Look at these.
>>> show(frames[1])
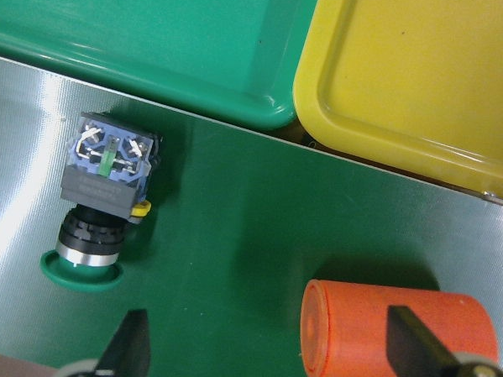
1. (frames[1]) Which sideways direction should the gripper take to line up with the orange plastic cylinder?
right
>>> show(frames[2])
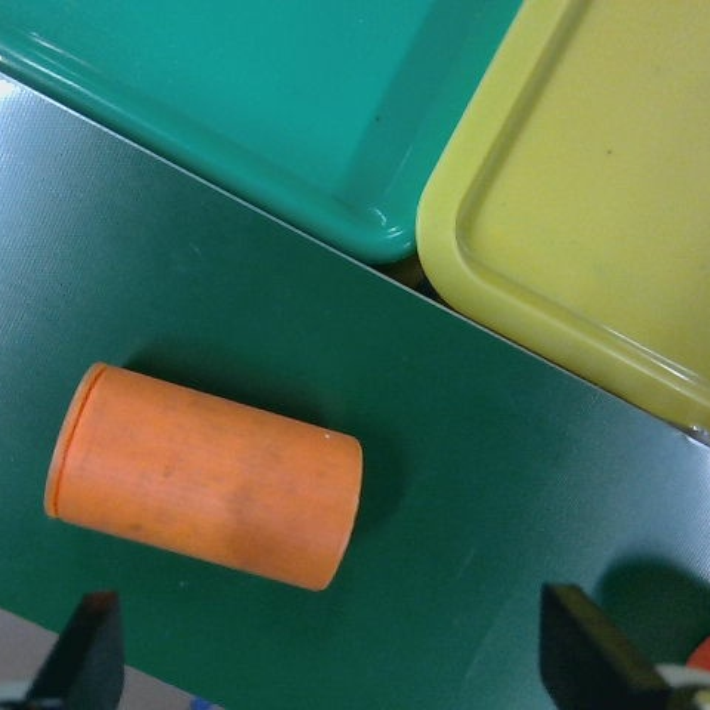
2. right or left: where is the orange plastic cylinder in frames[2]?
left
